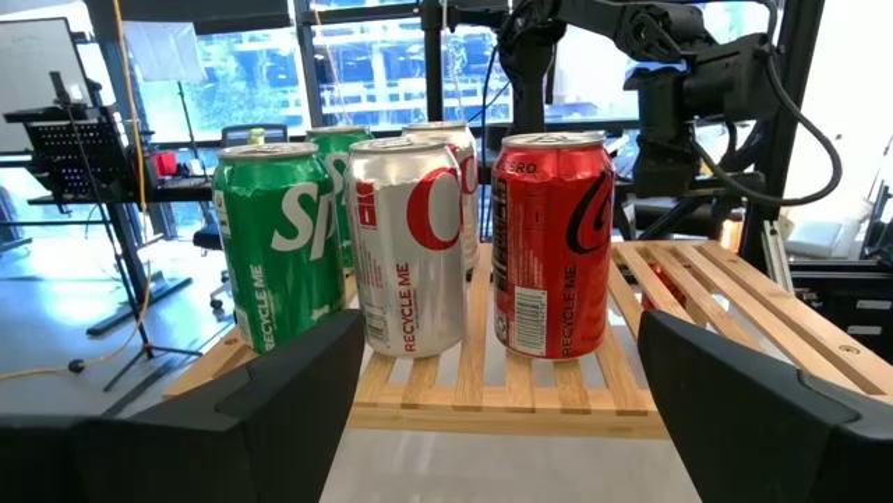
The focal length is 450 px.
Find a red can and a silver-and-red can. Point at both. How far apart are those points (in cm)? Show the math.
Red can: pixel (553, 175), depth ≈ 21.7 cm
Silver-and-red can: pixel (401, 175), depth ≈ 22.7 cm
Difference in the image plane ≈ 7.4 cm
Depth difference = 22.7 − 21.7 = 1.0 cm
Distance = √(difference in the image plane² + depth difference²) = √(7.4² + 1.0²) = 7.5 cm
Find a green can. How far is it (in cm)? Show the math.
Pixel: (274, 187)
Edge pixels: (226, 254), (337, 232)
Span in the image = √((337 − 226)² + (254 − 232)²) = 113 px
Actual span ≈ 6.0 cm
Depth = focal length × actual span ÷ span in the image = 450 × 6.0 ÷ 113 = 23.9 cm
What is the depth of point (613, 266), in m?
0.401
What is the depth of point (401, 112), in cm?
342.1
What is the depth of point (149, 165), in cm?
243.2
